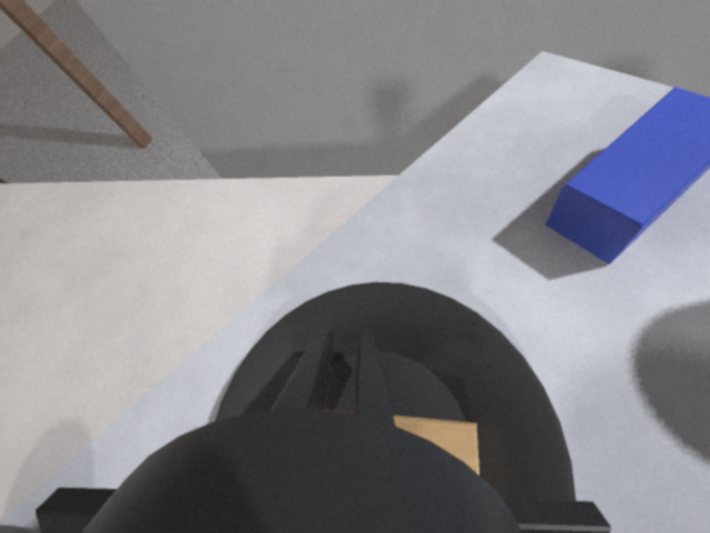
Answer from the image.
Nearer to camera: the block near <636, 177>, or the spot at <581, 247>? Looks like the block near <636, 177>.
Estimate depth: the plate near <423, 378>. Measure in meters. Close to 0.161 m.
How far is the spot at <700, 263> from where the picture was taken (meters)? 0.160 m or so.
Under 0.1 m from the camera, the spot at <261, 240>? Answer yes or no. no
